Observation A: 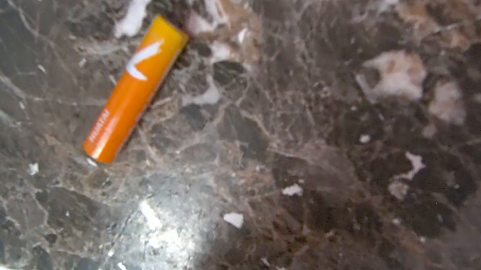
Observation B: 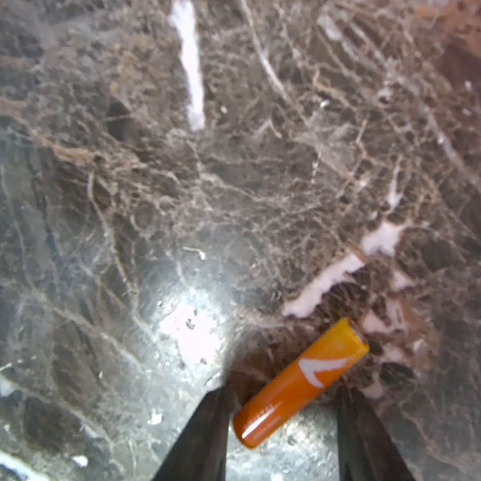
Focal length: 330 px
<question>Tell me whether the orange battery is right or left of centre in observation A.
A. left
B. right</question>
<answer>A.</answer>
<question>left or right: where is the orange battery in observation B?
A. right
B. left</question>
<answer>A.</answer>
